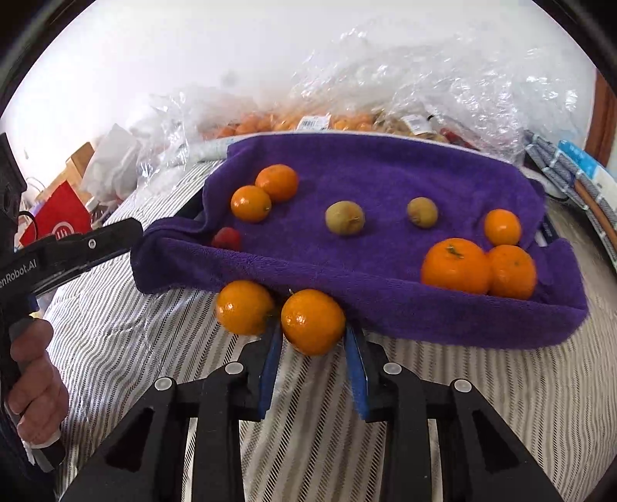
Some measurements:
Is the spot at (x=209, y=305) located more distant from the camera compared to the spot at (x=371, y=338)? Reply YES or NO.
YES
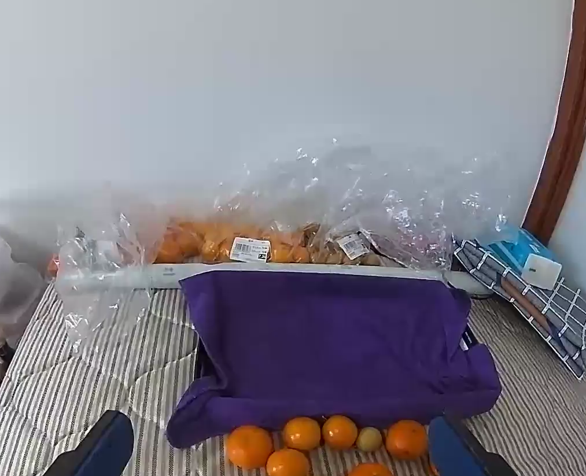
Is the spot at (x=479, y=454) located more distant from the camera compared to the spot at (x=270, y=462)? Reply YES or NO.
NO
